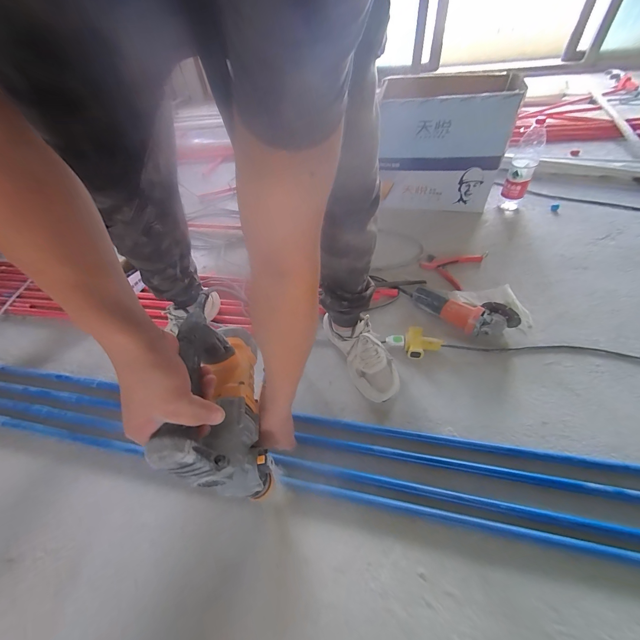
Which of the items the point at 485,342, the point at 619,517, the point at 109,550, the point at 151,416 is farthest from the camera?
the point at 485,342

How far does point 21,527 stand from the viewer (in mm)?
581

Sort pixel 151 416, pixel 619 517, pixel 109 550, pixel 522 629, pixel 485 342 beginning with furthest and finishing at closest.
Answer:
pixel 485 342 → pixel 109 550 → pixel 619 517 → pixel 522 629 → pixel 151 416

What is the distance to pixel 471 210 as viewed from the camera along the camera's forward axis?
3.884 ft

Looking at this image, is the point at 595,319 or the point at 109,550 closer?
the point at 109,550

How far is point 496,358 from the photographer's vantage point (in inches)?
28.55

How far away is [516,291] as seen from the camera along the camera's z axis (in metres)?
0.89

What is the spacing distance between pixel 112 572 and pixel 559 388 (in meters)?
1.01

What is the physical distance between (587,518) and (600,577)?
8.0cm

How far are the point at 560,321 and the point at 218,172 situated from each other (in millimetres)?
1941

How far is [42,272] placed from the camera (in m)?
0.25

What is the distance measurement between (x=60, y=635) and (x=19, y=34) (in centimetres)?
85.5

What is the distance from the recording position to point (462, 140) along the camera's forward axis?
105.4 cm

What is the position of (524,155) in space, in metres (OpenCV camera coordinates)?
(0.803, -0.643, 1.107)

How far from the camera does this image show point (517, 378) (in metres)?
0.69

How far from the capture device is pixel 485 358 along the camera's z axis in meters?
0.73

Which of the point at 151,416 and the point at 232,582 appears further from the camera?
the point at 232,582

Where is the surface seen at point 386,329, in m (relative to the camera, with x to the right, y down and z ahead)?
(0.199, 0.028, 0.845)

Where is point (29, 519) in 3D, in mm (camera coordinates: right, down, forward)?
(-607, 417, 590)

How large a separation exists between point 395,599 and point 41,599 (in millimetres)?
614

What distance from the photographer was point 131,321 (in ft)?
0.88

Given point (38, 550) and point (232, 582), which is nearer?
point (232, 582)

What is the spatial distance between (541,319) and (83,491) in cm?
121.9
